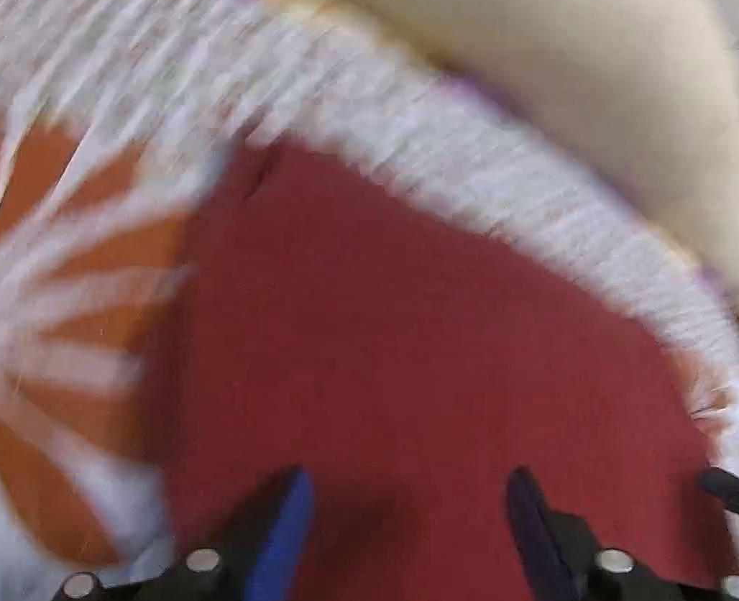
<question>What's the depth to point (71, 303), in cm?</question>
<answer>Somewhere near 12.0 centimetres.</answer>
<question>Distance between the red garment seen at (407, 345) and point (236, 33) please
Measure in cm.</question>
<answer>About 20.9 centimetres.</answer>
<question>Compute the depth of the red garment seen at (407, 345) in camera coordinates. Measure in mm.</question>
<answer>Maybe 194 millimetres.</answer>
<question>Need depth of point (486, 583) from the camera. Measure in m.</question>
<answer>Approximately 0.151 metres.</answer>
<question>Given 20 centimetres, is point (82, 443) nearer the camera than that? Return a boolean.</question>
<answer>true</answer>
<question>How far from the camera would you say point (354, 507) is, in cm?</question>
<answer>Estimated at 14.3 centimetres.</answer>
